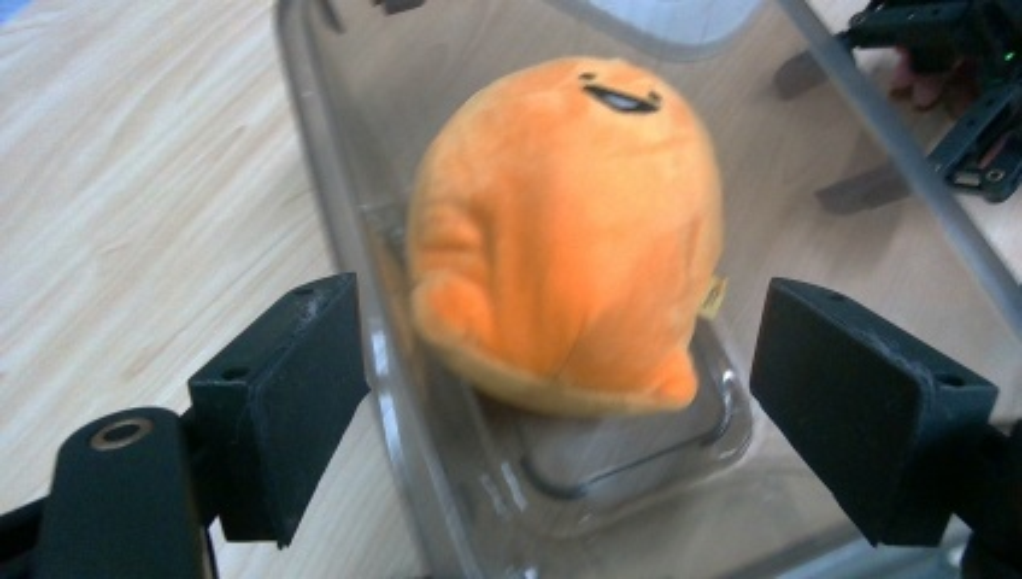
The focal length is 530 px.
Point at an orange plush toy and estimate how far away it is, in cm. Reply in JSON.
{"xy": [565, 211], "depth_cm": 16.6}
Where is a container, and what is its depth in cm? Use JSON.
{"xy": [668, 495], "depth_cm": 23.7}
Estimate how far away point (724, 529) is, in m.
0.232
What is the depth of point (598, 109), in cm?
17.4
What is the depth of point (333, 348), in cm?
8.9
